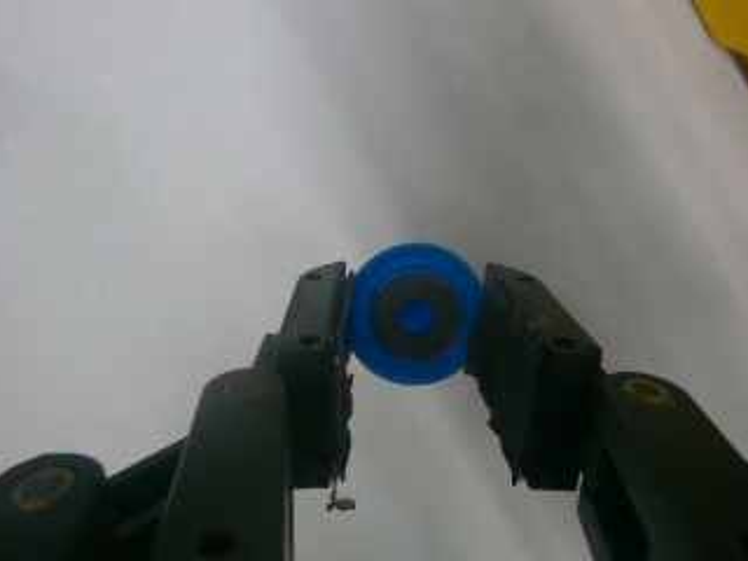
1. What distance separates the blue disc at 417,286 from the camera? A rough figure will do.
3 inches
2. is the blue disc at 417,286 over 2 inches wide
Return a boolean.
false
